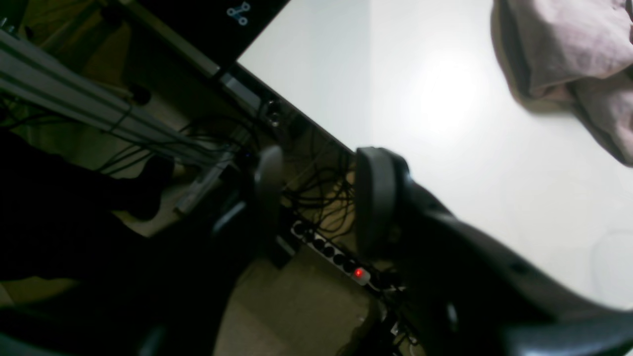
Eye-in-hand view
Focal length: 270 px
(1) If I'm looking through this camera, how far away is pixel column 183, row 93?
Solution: Approximately 42.3 inches.
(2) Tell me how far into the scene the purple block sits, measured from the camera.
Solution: I don't see the purple block anywhere in the frame.
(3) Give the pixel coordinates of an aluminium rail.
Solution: column 73, row 99
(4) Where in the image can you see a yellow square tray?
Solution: I can't tell, because I don't see any yellow square tray.
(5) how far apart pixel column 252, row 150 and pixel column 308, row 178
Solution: Close to 9.1 inches.
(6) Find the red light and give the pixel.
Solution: column 359, row 272
